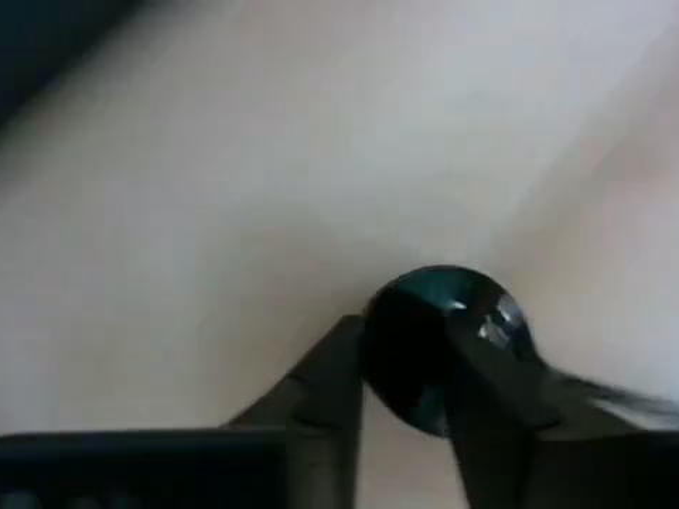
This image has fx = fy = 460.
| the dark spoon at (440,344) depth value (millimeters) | 92 |
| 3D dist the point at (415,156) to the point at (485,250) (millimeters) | 24 |
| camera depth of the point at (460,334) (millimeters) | 91 |
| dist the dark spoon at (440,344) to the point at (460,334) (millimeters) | 4 |
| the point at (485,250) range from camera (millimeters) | 92 |
